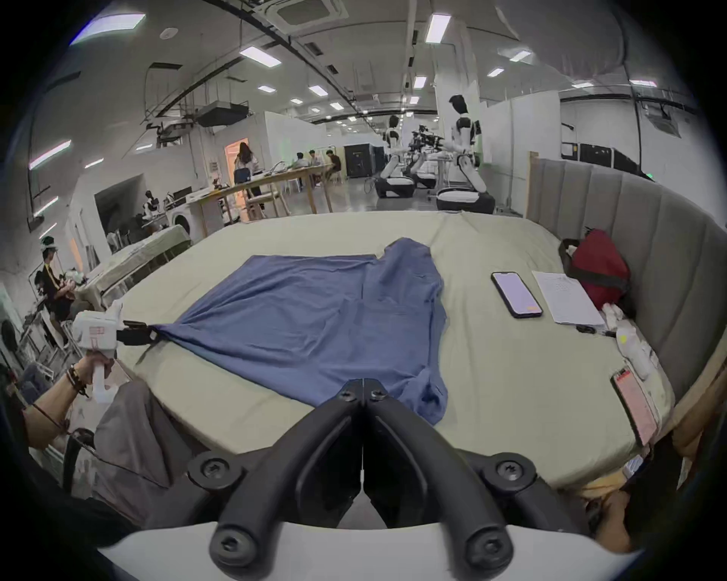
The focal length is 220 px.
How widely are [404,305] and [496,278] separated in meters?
0.260

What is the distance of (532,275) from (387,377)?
48.1cm

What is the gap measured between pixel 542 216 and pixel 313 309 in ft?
3.467

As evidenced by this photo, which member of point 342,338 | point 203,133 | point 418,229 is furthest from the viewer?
point 203,133

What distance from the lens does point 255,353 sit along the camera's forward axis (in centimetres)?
33.1

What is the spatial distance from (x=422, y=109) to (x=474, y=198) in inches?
264.09

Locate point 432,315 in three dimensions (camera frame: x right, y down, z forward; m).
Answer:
(0.128, 0.047, 0.385)

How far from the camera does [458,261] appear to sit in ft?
1.830

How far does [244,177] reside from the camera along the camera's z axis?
222.8 cm

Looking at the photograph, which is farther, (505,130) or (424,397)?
(505,130)

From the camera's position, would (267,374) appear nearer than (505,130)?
Yes

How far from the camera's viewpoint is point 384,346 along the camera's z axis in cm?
34.0

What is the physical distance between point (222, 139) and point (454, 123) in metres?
7.838

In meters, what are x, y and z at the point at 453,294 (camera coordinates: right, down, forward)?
(0.196, 0.009, 0.441)

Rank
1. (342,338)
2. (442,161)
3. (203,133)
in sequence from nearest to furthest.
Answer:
1. (342,338)
2. (442,161)
3. (203,133)

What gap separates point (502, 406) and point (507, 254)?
1.683 feet

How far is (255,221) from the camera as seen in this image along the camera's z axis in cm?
131.9

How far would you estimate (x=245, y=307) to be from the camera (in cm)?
45.3

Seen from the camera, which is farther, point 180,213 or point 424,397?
point 180,213

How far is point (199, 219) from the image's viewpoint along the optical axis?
2.132 m

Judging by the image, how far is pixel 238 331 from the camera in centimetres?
38.3

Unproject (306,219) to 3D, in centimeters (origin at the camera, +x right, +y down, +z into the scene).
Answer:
(-31.5, -39.6, 112.7)

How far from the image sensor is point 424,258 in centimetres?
54.9
